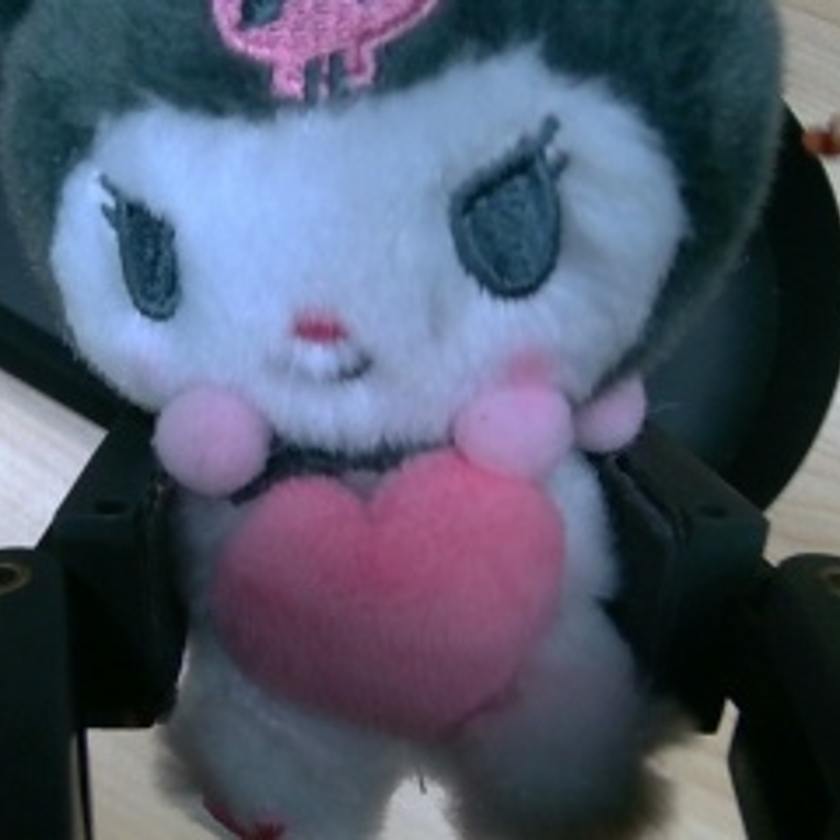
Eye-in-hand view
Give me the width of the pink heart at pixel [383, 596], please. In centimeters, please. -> 3.1 centimeters
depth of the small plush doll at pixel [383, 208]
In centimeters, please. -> That's 6.6 centimeters.
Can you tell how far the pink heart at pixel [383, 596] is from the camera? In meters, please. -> The depth is 0.071 meters.
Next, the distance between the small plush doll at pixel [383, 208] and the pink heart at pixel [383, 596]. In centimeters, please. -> Looks like 3.5 centimeters.
